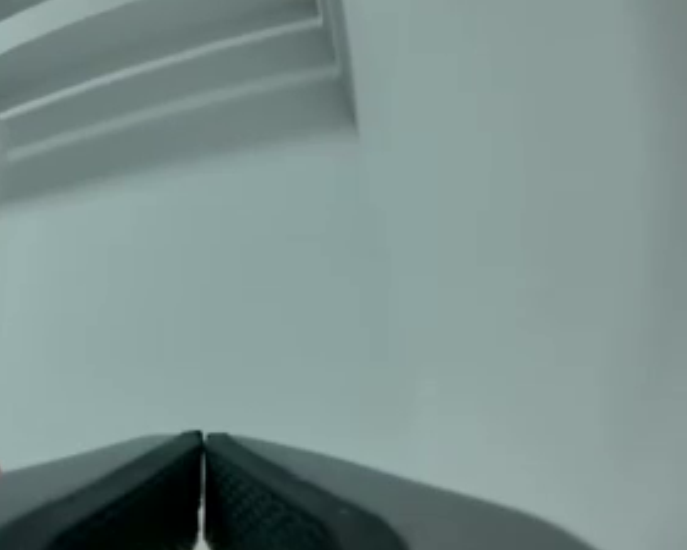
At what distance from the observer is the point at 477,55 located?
0.966 ft

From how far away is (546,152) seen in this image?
0.249 meters

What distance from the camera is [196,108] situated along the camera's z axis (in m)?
0.737

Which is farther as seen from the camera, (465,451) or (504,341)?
(465,451)

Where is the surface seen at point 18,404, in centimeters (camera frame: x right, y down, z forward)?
(-62.9, 28.9, 53.4)

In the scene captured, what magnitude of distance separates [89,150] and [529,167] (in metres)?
0.858

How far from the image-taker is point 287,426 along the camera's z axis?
1.960ft

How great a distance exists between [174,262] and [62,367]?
316 millimetres

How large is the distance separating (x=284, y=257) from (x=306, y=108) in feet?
1.112

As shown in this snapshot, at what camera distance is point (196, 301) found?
2.069 feet

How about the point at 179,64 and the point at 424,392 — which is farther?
the point at 179,64

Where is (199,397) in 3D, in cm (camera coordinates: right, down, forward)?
(-23.6, 21.7, 59.0)

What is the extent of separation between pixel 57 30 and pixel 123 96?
0.268 meters

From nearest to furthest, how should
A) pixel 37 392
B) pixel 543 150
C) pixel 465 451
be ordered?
pixel 543 150 → pixel 465 451 → pixel 37 392

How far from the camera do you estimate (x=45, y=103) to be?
71.5cm

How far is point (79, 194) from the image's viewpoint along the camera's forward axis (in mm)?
659

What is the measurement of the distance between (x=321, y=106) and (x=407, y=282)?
1.379ft

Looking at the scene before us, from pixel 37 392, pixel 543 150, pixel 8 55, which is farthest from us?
pixel 8 55

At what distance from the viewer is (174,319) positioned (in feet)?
2.029

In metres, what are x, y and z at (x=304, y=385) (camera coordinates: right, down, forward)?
(-0.059, 0.185, 0.618)

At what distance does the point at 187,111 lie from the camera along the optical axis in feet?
2.405

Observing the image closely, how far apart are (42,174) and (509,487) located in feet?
3.379

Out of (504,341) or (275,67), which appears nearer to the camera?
(504,341)
